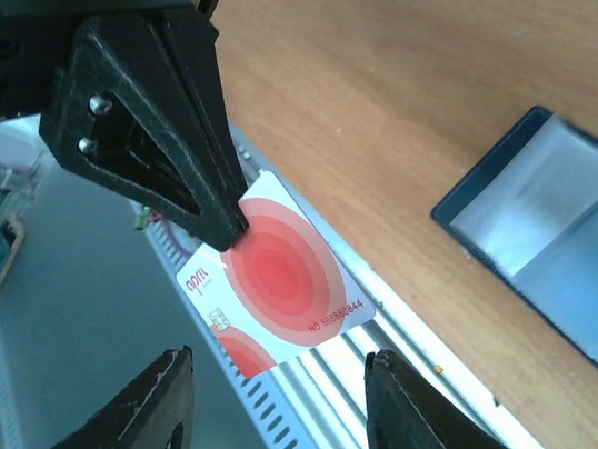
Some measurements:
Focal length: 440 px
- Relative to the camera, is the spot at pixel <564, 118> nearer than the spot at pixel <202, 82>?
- no
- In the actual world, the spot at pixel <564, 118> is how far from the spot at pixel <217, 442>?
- Roughly 37.7 cm.
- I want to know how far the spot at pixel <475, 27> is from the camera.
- The depth is 34.1 cm.
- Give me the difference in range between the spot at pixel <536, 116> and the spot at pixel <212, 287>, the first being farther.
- 13.1 cm behind.
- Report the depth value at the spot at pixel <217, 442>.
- 39.1 cm or so.
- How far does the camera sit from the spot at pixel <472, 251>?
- Estimated at 30.5 cm.
